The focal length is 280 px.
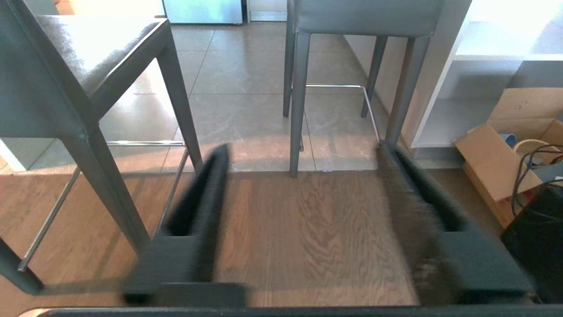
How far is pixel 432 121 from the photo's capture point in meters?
1.144

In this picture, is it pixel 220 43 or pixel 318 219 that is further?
pixel 220 43

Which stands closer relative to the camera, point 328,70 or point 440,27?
point 440,27

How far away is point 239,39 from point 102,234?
165.3 cm

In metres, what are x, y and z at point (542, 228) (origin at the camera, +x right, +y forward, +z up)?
(0.694, 0.759, -0.185)

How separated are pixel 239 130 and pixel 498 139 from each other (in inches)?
38.18

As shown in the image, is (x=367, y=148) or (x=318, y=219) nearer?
(x=318, y=219)

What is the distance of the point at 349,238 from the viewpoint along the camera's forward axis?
2.899ft

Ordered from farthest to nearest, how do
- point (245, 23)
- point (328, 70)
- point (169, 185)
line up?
point (245, 23), point (328, 70), point (169, 185)

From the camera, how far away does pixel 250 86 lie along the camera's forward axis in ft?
5.135

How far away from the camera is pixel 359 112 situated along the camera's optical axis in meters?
1.406

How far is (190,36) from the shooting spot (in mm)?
2108

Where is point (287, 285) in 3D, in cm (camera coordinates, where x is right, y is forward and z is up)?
(0.9, 77.7, -34.4)

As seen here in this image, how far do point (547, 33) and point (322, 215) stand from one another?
3.293 feet

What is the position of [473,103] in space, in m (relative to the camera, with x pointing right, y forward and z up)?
(0.834, 1.242, 0.247)

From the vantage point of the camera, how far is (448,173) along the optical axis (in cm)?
110.4

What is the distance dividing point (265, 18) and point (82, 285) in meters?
2.281

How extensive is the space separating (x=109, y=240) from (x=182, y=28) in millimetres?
1874

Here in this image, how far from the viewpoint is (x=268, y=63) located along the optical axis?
5.901ft

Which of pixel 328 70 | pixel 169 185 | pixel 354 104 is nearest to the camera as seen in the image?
pixel 169 185

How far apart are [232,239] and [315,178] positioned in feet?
1.241

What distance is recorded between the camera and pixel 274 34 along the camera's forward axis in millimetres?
2161

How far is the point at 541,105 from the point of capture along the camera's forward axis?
958 millimetres
